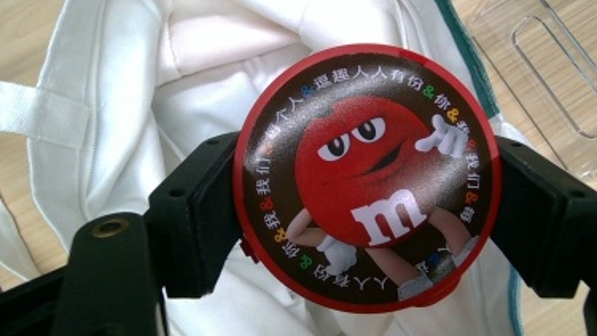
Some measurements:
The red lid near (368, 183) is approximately 66 millimeters in width.
